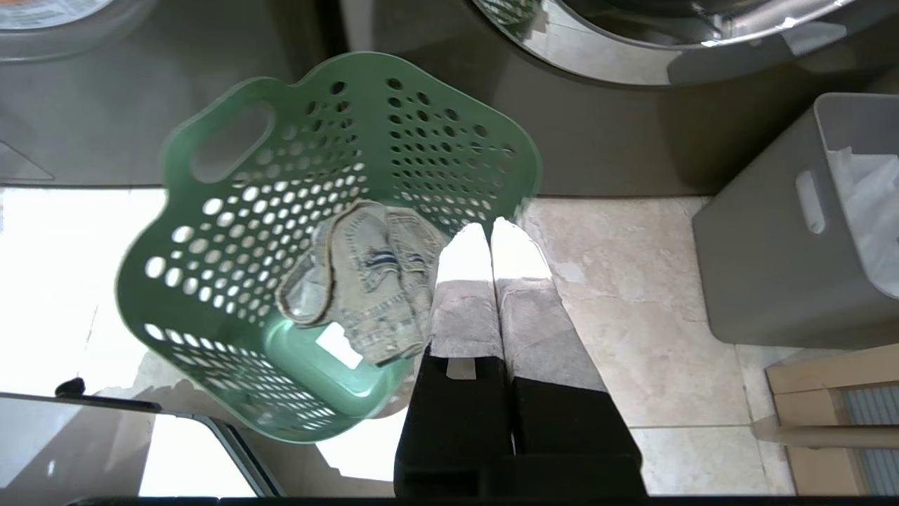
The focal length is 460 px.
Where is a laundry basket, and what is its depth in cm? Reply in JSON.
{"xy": [376, 135], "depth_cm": 60.3}
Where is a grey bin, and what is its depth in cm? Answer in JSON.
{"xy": [794, 296], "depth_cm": 56.1}
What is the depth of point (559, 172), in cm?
71.0
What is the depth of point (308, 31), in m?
0.503
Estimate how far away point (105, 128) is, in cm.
59.6
